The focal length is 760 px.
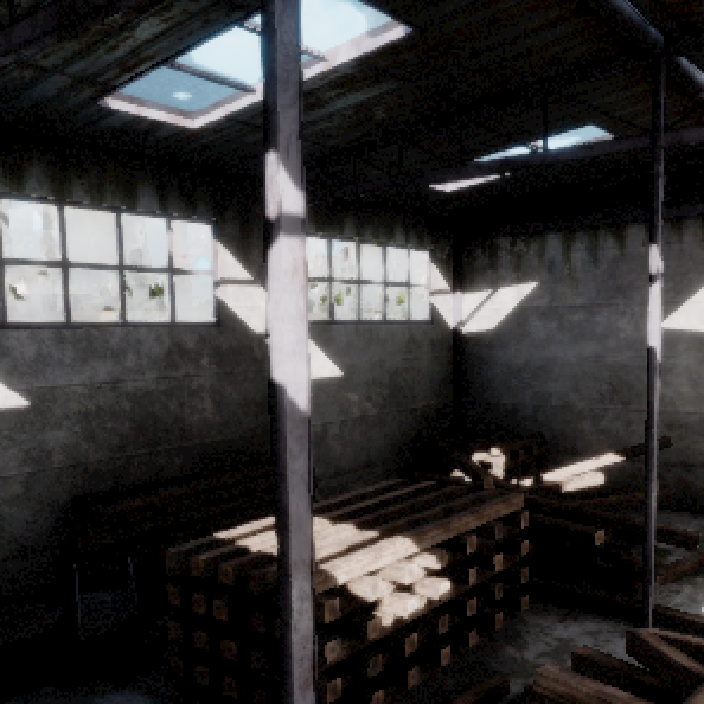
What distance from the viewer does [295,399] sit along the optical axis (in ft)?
16.7

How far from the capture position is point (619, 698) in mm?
5929

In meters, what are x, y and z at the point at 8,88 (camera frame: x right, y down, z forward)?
(-4.68, -3.53, 10.60)

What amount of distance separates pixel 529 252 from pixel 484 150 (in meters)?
5.65

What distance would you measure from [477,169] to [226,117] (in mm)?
4248

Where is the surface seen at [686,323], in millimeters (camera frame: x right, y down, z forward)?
(8103, -608, 18601)

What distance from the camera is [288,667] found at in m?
5.07

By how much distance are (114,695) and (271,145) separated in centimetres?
783

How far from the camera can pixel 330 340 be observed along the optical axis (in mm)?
17977

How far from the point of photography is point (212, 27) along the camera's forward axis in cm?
949

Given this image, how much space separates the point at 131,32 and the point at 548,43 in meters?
5.67

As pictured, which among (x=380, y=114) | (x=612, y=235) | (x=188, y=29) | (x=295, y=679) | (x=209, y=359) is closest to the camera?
(x=295, y=679)

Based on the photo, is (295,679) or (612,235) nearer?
(295,679)

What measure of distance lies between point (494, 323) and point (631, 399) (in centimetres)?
438

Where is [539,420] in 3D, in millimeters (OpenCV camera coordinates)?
(5177, 1991, 20984)

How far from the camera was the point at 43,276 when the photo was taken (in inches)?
2327

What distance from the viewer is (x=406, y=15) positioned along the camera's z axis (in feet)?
32.0

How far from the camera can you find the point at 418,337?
825 inches

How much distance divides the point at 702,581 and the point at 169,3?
12.6 metres

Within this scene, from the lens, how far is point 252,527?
10.2 m

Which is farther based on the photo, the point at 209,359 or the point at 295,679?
the point at 209,359

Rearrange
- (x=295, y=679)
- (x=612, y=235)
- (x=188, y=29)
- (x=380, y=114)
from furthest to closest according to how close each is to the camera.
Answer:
(x=612, y=235)
(x=380, y=114)
(x=188, y=29)
(x=295, y=679)

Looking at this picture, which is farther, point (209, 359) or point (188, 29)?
point (209, 359)
